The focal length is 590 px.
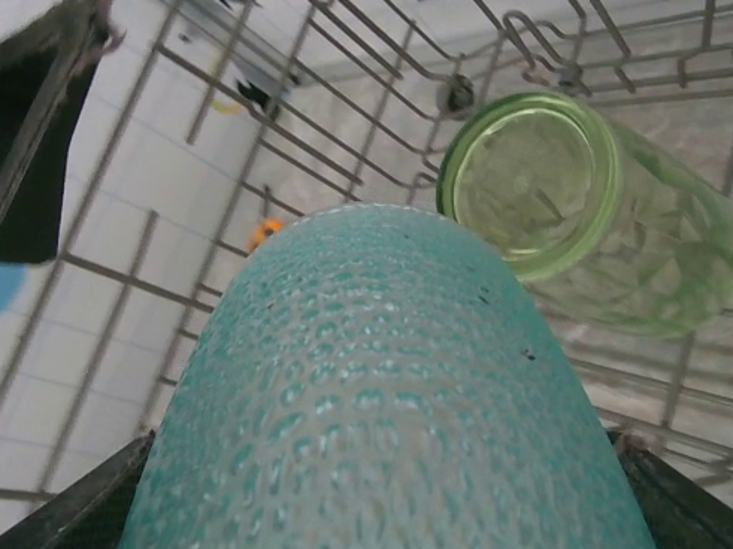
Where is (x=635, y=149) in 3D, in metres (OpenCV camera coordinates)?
(0.082, -0.038, 0.177)

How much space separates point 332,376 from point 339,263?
0.026 meters

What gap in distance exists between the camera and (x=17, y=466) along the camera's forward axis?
65.1 centimetres

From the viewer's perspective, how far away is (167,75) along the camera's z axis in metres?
0.686

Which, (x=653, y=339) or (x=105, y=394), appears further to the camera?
(x=105, y=394)

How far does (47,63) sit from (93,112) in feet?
1.821

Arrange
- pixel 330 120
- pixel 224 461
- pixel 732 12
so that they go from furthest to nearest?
pixel 330 120, pixel 732 12, pixel 224 461

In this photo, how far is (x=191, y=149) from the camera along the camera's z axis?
720 mm

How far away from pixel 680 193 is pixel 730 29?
223mm

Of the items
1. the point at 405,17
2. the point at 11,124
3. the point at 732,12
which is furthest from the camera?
the point at 405,17

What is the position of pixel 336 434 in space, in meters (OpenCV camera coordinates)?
(-0.003, 0.017, 0.063)

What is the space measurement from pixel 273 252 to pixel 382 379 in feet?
0.134

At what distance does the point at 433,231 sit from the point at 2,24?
65.0cm

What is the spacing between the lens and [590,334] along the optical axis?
0.340 metres

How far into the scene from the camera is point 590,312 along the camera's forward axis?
22.1 centimetres

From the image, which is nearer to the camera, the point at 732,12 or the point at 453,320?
the point at 453,320

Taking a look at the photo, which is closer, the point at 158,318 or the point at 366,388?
the point at 366,388

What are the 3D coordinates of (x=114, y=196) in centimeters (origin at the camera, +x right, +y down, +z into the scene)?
(-29.1, -9.1, 67.0)

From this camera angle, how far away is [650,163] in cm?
18.3

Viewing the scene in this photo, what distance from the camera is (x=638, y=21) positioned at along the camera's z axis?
0.390m

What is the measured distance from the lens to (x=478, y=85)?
475 mm

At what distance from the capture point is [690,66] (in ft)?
1.167
